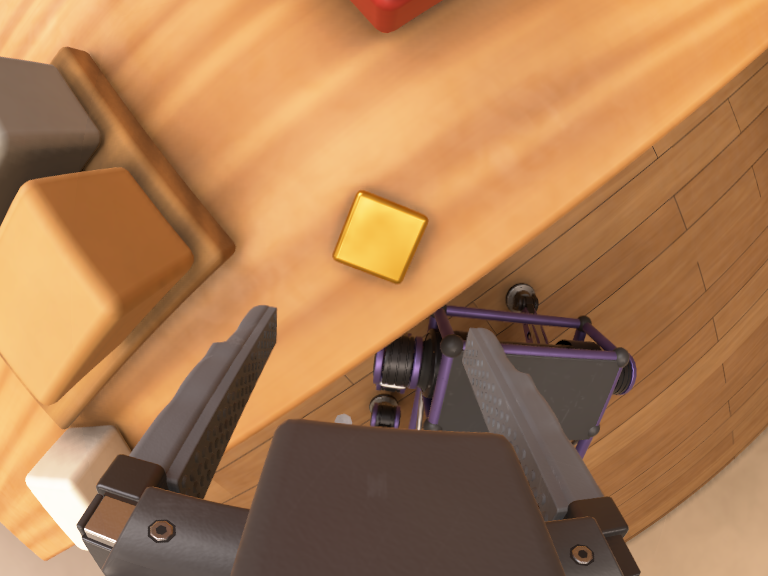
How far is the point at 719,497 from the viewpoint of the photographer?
1.41 m

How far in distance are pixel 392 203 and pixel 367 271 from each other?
0.04m

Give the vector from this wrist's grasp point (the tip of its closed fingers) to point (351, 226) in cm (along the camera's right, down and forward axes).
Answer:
(-1.5, -5.7, 7.2)

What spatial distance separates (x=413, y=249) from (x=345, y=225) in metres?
0.04

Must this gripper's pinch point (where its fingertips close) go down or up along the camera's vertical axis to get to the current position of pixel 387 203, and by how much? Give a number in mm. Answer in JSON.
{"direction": "up", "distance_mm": 71}

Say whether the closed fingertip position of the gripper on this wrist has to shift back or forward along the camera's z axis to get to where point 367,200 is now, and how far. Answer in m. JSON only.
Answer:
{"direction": "forward", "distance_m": 0.067}

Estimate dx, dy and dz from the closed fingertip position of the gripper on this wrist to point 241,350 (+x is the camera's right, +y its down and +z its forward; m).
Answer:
(-0.042, 0.000, -0.043)

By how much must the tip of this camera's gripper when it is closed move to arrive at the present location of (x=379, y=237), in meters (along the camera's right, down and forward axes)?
(0.002, -0.051, 0.074)

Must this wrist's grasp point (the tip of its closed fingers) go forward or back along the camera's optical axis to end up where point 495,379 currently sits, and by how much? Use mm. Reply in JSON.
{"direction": "back", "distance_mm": 40}

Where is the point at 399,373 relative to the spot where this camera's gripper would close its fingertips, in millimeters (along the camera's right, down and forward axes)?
(30, 117, 461)

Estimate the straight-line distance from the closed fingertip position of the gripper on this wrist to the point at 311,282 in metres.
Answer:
0.11

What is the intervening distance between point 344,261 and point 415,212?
0.174ft

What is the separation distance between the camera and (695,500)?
151.0 cm

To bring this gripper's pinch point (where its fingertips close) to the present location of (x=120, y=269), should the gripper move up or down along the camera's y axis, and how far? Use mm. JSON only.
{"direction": "up", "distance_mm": 28}

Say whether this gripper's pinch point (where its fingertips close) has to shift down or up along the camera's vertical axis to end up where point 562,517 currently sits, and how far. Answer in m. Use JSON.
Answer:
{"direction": "down", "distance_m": 0.032}

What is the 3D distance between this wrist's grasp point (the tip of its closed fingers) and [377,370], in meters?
0.47

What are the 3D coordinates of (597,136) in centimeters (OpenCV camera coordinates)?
(14.6, -10.4, 23.3)

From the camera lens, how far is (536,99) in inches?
8.88

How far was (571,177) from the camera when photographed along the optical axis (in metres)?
0.24

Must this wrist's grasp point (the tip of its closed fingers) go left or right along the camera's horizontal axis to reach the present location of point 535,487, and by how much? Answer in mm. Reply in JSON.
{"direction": "right", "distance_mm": 42}
